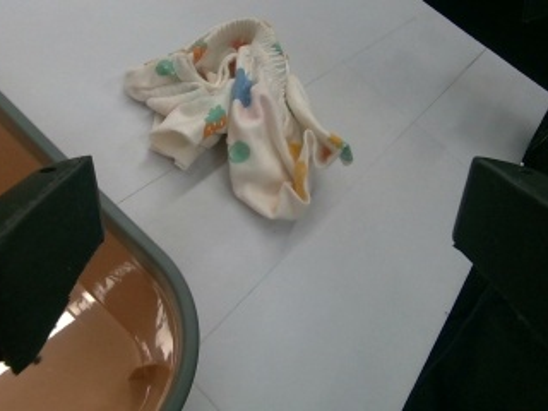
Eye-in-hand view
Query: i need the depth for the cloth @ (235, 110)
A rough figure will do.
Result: Around 237 millimetres.
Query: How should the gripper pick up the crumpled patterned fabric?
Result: Pinch a raised fold gently.
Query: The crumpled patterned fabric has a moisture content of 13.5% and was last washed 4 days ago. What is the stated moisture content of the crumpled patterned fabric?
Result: 13.5%
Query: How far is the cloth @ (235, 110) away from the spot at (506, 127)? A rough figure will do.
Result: The distance is about 341 millimetres.
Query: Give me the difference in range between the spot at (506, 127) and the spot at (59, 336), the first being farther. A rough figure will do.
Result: 256 millimetres.
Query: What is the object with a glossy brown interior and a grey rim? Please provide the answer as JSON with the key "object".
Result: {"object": "tray"}
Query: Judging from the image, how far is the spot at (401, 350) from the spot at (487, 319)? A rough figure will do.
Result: The distance is about 85 millimetres.
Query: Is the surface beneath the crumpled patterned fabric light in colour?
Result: Yes, the surface is light in colour.
